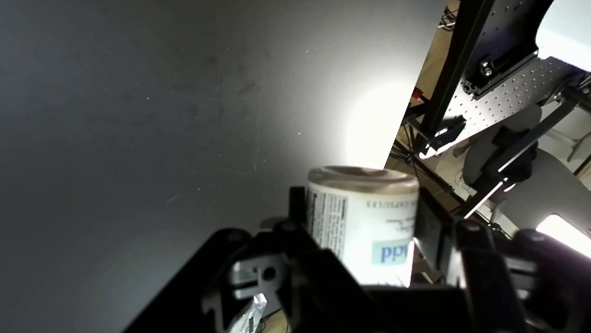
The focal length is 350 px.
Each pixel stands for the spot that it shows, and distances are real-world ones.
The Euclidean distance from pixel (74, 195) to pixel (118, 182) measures 42mm.
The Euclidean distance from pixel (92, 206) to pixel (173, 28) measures 217mm.
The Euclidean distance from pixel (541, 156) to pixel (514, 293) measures 2436mm.
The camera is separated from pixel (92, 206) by 388mm.
